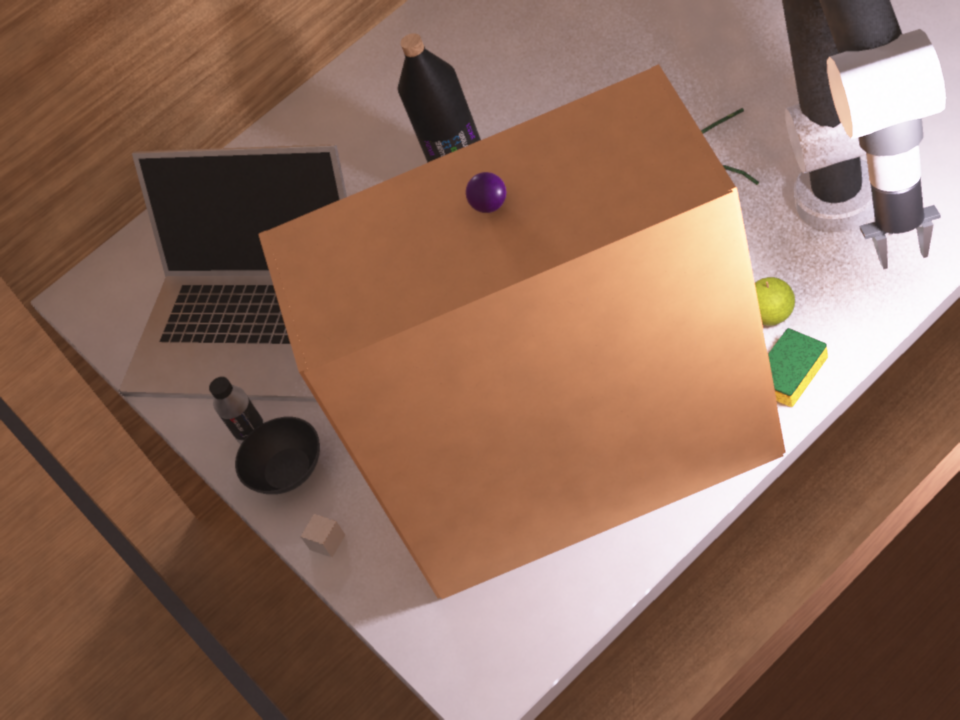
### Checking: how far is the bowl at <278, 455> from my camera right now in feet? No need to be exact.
7 feet

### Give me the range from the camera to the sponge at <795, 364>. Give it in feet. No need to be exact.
6 feet

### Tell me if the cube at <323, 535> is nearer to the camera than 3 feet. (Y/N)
N

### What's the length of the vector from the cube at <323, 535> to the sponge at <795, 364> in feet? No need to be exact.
2 feet

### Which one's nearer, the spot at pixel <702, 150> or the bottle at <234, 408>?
the spot at pixel <702, 150>

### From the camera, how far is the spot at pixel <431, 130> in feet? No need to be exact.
7 feet

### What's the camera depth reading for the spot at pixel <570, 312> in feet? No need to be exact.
5 feet

